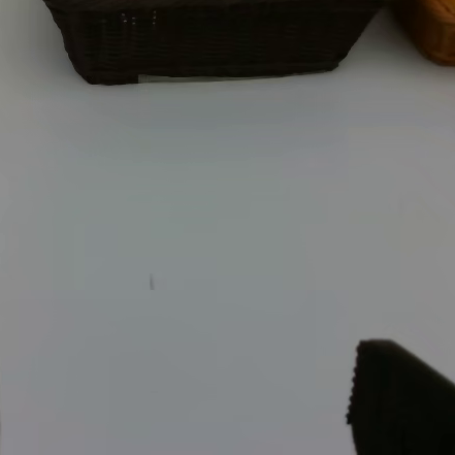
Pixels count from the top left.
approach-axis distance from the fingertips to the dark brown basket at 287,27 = 17 in
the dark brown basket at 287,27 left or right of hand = right
